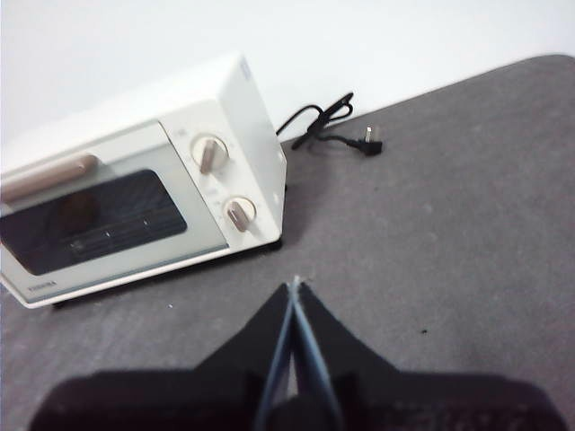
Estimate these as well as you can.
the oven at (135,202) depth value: 0.447 meters.
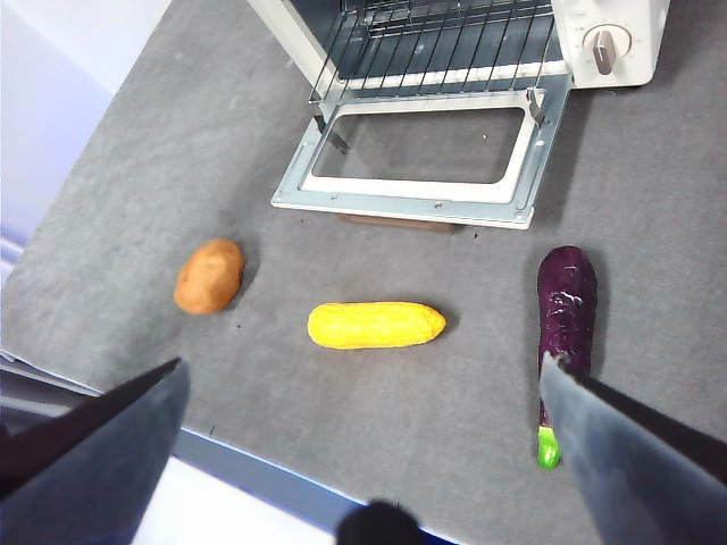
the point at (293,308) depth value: 0.549 meters.
